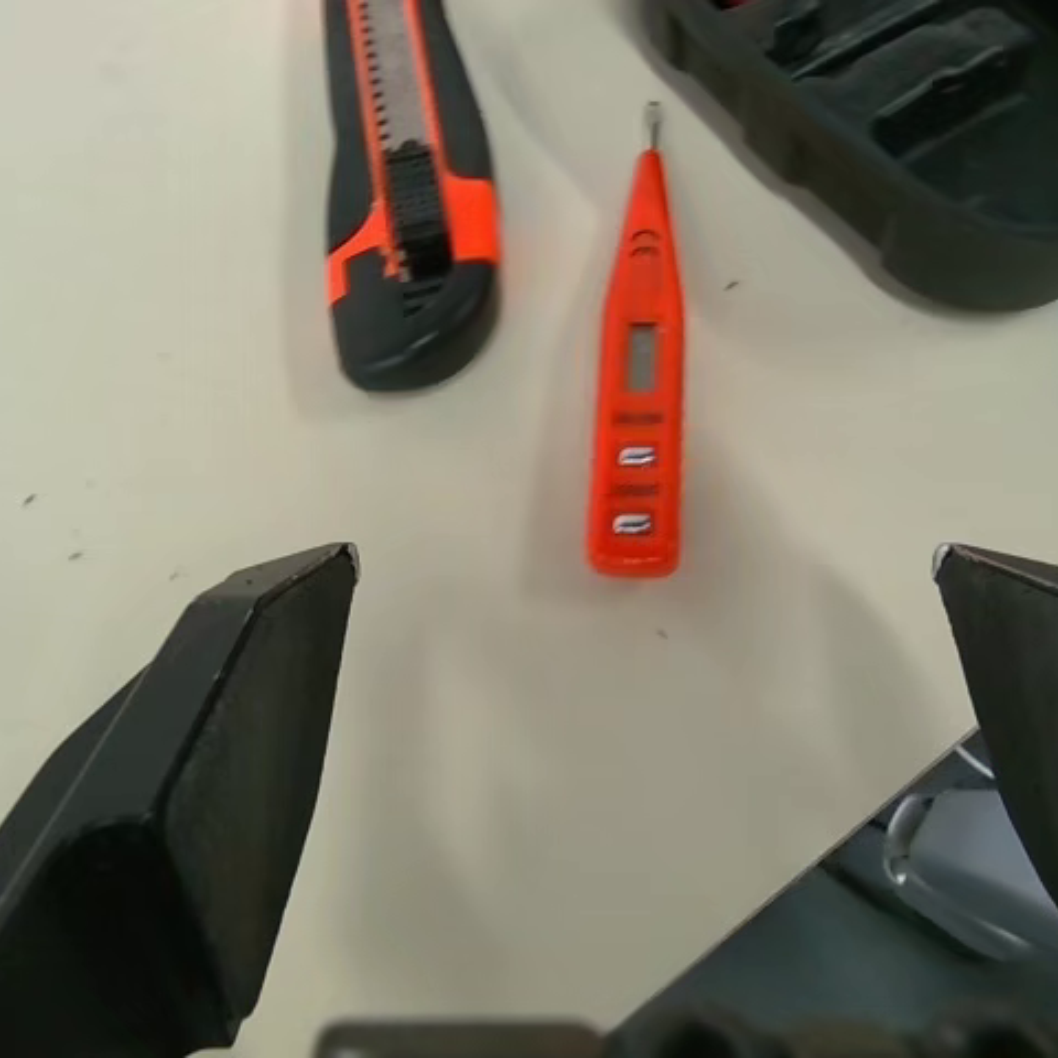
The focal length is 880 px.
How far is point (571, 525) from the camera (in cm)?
16.6
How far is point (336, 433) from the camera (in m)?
0.177
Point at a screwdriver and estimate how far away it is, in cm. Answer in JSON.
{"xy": [635, 479], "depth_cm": 15.9}
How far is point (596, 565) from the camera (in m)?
0.158
